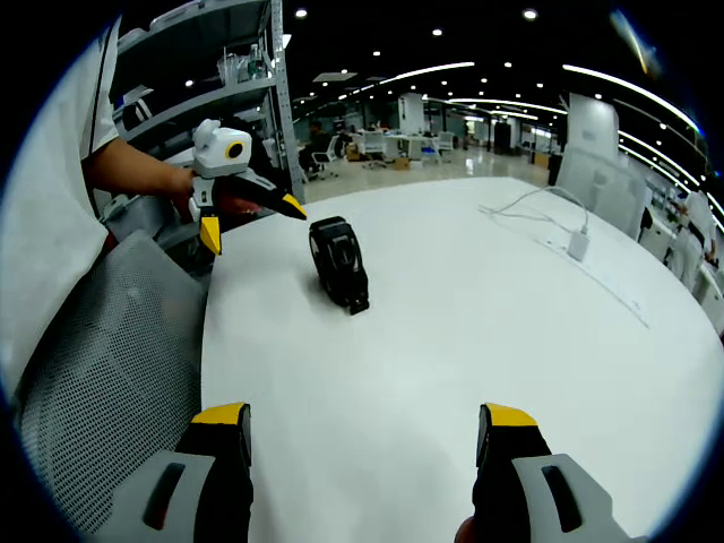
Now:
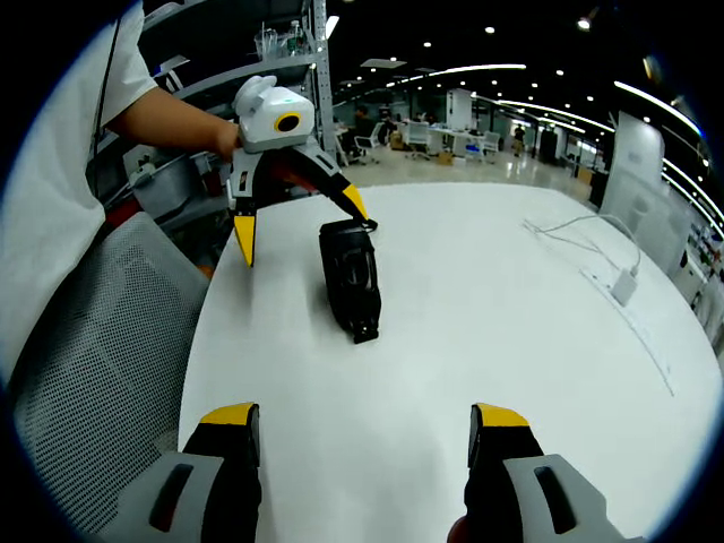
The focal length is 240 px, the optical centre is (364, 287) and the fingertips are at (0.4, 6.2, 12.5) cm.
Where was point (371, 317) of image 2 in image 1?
[361, 291]
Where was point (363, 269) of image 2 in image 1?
[351, 252]
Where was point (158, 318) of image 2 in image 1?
[164, 328]
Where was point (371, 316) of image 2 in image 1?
[361, 290]
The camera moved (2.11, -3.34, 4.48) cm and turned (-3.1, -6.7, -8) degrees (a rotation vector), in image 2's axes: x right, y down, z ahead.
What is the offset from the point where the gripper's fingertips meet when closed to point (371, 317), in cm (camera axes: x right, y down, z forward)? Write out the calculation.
Match in image 1: (361, 291)
Lens distortion: small
Corrected for the turn = (361, 291) rotated by (3.1, 6.7, 8) degrees = (389, 280)
Shift in y = 280 - 317 = -37 px
Pixels from centre = 280 - 287 = -7 px
Depth = (focal length · move down - pixels from centre · move ahead) / shift = (240 · (-3.34) - (-7) · 4.48) / (-37) = (-801.6 - (-31.36)) / (-37) = -770.24 / (-37) = 20.8 cm
Right of the camera = (x - centre x) · depth / focal length = (371 - 364) · 20.8 / 240 = 0.6 cm
Down from the camera = (y - centre y) · depth / focal length = (317 - 287) · 20.8 / 240 = 2.6 cm
Offset = (right, down, depth) - fingertips = (0.6, 2.6, 20.8) - (0.4, 6.2, 12.5) = (0.2, -3.6, 8.3) cm
Between the fingers? no
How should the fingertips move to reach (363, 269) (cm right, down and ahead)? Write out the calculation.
Match in image 1: (351, 252)
Lens distortion: small
Corrected for the turn = (351, 252) rotated by (3.1, 6.7, 8) degrees = (385, 239)
Shift in y = 239 - 269 = -30 px
Pixels from centre = 239 - 287 = -48 px
Depth = (focal length · move down - pixels from centre · move ahead) / shift = (240 · (-3.34) - (-48) · 4.48) / (-30) = (-801.6 - (-215.04)) / (-30) = -586.56 / (-30) = 19.6 cm
Right of the camera = (x - centre x) · depth / focal length = (363 - 364) · 19.6 / 240 = -0.1 cm
Down from the camera = (y - centre y) · depth / focal length = (269 - 287) · 19.6 / 240 = -1.5 cm
Offset = (right, down, depth) - fingertips = (-0.1, -1.5, 19.6) - (0.4, 6.2, 12.5) = (-0.5, -7.7, 7.1) cm
Between the fingers? no
